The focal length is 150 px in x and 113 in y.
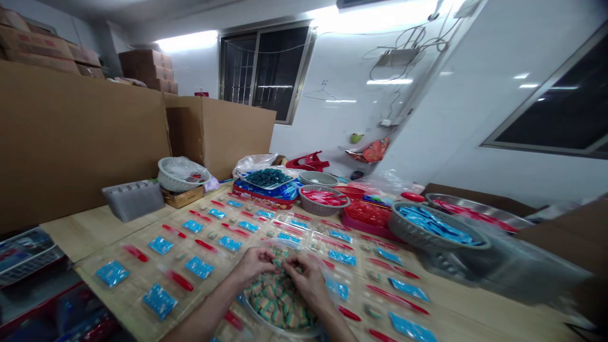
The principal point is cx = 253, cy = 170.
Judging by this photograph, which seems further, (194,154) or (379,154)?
(379,154)

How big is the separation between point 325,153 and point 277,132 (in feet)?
2.628

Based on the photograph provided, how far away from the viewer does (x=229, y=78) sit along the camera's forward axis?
2.244 m

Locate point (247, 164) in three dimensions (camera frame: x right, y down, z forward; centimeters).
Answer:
(-3.4, -5.0, 91.5)

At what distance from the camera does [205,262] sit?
0.426 metres

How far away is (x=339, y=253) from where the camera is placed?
1.646 ft

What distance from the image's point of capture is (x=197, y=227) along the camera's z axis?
553 mm

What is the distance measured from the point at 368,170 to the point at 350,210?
174.8 cm

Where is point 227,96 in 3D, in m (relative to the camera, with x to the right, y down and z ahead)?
(-0.405, -1.560, 2.360)

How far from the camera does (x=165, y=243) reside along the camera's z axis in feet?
1.551

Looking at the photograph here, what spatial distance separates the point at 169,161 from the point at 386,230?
0.960m

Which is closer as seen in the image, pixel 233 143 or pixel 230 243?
pixel 230 243

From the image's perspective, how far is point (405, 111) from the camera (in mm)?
1460

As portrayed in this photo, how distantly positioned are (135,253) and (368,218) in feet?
2.838

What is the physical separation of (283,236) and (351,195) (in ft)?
1.914

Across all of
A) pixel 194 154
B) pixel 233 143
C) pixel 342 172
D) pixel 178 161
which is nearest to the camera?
pixel 178 161

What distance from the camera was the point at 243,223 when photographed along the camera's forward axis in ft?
1.953

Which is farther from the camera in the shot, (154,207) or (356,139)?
(356,139)

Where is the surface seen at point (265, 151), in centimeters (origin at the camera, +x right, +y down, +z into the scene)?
(10.3, -21.3, 123.3)

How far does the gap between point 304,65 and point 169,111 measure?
1.753 m

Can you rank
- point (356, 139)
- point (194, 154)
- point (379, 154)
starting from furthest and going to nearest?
point (356, 139)
point (379, 154)
point (194, 154)

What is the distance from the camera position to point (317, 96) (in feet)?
5.766

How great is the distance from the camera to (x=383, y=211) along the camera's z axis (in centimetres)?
69.6
